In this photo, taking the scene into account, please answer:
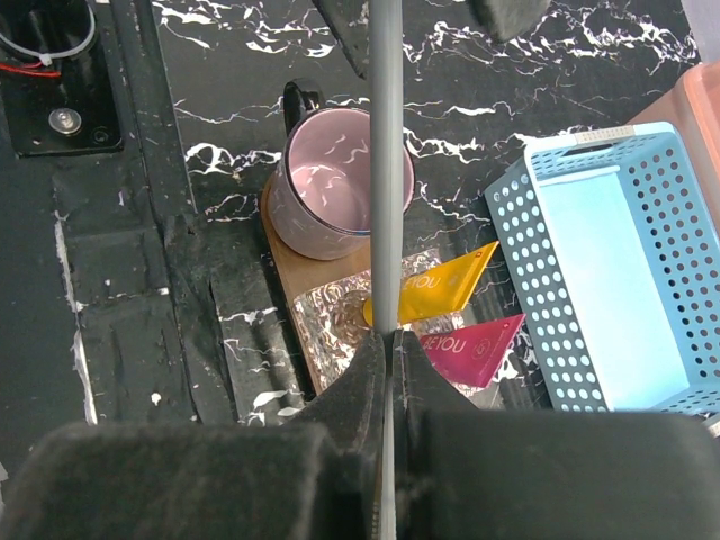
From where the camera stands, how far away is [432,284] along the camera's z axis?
289 millimetres

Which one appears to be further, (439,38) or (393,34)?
(439,38)

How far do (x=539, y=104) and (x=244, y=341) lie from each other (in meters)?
0.407

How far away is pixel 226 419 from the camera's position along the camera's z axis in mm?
373

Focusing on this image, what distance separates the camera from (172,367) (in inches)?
14.46

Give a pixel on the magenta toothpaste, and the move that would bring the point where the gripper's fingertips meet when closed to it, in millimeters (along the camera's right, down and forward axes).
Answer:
(471, 343), offset (55, 22, 129)

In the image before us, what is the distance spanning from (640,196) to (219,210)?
446mm

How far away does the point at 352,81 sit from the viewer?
46.4 centimetres

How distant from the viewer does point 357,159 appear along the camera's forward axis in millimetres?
373

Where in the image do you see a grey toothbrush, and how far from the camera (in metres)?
[385, 135], 0.129 metres

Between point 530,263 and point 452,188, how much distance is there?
106 mm

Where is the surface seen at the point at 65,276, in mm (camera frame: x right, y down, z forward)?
(-205, 4, 355)

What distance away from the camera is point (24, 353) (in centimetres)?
33.8

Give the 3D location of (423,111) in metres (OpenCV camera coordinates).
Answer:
(0.064, -0.157, 0.482)

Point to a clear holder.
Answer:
(334, 321)

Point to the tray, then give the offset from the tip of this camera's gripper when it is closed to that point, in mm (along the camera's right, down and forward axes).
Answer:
(278, 246), offset (-71, -38, 230)

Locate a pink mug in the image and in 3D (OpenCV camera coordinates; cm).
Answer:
[336,197], at (-1.8, -5.8, 39.6)

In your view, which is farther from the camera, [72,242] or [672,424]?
[72,242]

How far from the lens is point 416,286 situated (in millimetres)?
300

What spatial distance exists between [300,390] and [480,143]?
0.304m

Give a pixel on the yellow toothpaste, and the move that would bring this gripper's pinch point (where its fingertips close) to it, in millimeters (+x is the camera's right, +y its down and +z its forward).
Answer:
[443,287], offset (38, -11, 126)

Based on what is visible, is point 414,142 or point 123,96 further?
point 414,142

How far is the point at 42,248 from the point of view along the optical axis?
0.356 metres
